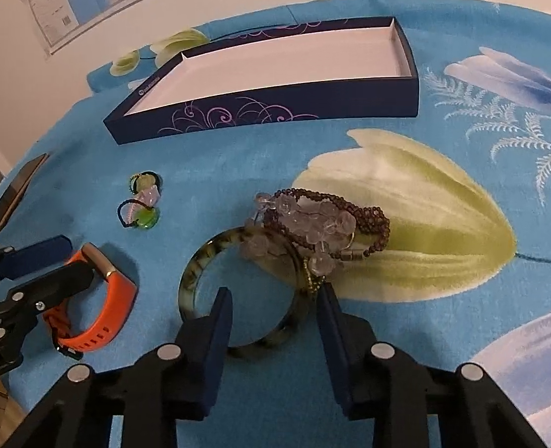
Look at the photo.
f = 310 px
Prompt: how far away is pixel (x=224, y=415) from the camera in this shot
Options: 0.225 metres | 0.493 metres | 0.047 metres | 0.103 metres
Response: 0.103 metres

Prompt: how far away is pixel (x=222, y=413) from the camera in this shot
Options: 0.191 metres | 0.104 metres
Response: 0.104 metres

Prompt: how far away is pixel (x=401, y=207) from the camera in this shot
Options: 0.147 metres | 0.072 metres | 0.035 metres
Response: 0.147 metres

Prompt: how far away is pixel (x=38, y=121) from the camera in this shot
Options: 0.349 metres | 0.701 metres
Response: 0.701 metres

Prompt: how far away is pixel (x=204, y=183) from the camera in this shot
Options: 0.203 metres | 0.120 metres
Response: 0.203 metres

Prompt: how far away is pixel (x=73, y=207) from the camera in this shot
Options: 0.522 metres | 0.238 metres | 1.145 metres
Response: 0.238 metres

